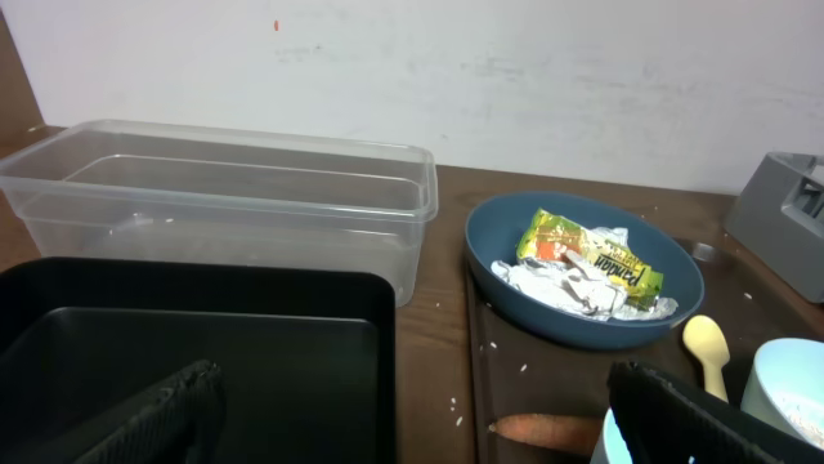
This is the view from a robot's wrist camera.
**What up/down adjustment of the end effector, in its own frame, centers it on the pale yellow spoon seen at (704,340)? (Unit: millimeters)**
The TCP, moving up or down in the gripper's own frame to center on the pale yellow spoon seen at (704,340), needs to go 153 millimeters down.

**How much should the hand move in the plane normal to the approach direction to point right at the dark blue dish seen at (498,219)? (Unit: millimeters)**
The in-plane displacement from the gripper axis to the dark blue dish seen at (498,219) amounts to 85 millimeters right and 104 millimeters down.

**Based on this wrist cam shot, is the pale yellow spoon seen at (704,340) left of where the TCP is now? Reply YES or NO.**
NO

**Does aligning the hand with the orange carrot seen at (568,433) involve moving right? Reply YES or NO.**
YES

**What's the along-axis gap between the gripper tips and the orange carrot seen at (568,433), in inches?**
3.9 inches.

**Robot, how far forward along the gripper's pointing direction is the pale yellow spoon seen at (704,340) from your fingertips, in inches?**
7.5 inches forward.

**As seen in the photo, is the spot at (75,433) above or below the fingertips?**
The spot at (75,433) appears below the fingertips in the photo.

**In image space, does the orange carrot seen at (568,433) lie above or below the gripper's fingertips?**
The orange carrot seen at (568,433) appears below the gripper's fingertips in the photo.

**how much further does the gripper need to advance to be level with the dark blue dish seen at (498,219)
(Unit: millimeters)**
318 millimeters or so.

